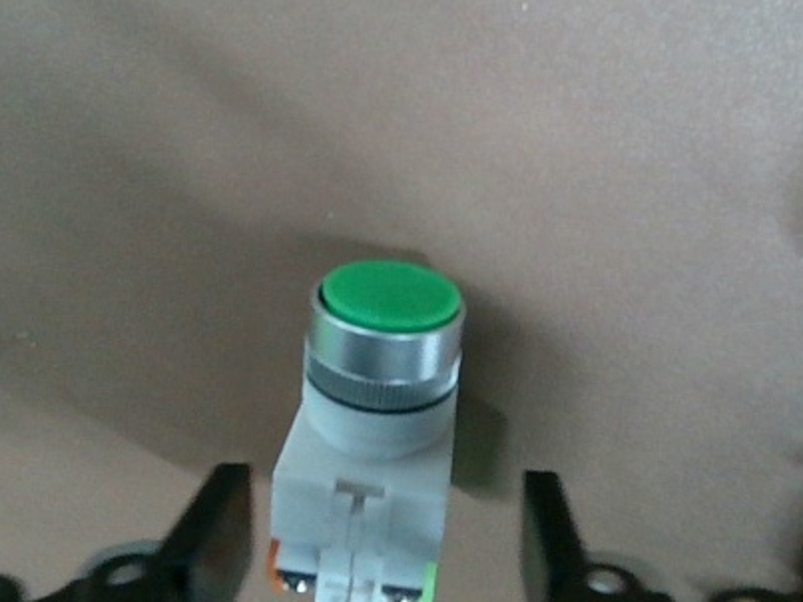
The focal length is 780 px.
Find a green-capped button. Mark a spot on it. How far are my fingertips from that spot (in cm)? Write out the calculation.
Where the fingertips would meet: pixel (386, 537), depth: about 16.4 cm
Green-capped button: pixel (379, 417), depth: about 12.6 cm
Ahead = object depth - fingertip depth = 12.6 - 16.4 = -3.8 cm
Right of the fingertips: about 0.1 cm
Down from the fingertips: about -3.4 cm
Straight-line distance = sqrt(ahead^2 + right^2 + down^2) = sqrt((-3.8)^2 + 0.1^2 + (-3.4)^2) = 5.1 cm
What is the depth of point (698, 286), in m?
0.147
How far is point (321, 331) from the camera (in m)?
0.126
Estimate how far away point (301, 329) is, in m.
0.156
